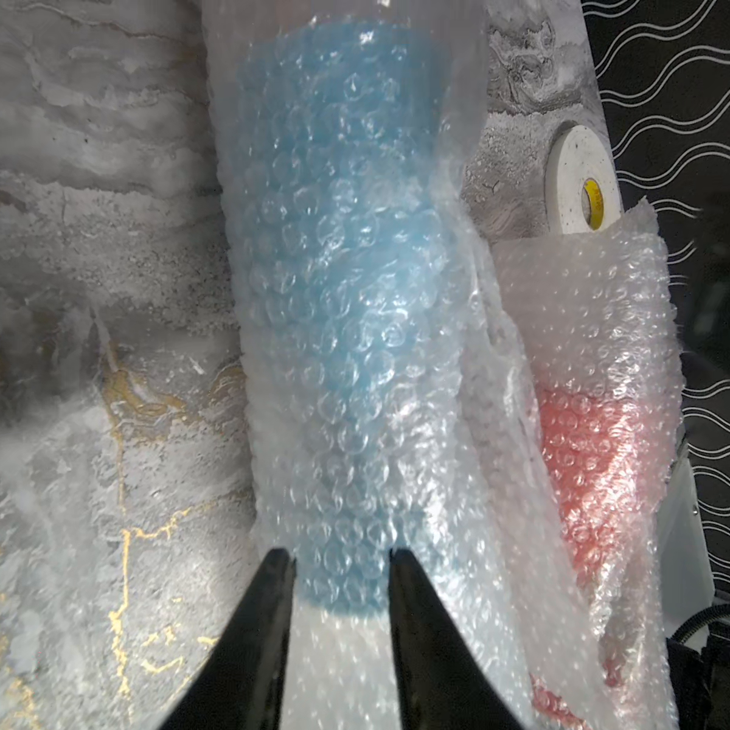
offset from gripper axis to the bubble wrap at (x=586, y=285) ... 12.5 centimeters to the right / 2.1 centimeters up.
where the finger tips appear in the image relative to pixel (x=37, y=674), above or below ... Above.
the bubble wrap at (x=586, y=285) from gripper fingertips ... 18.9 centimeters.
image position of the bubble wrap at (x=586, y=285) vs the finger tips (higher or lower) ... Higher.
